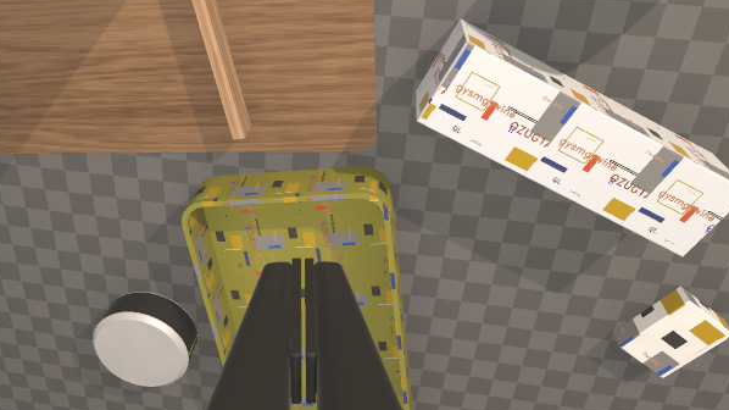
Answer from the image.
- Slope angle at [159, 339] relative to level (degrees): 0
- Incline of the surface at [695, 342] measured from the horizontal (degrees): 0
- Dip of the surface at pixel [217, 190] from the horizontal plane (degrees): 90
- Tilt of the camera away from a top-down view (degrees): 31
